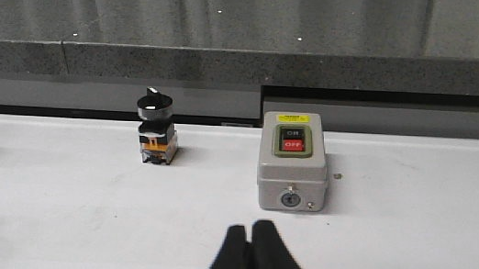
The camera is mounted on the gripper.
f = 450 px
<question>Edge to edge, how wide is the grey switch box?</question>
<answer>5.5 centimeters.</answer>
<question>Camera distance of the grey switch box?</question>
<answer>37.2 centimeters.</answer>
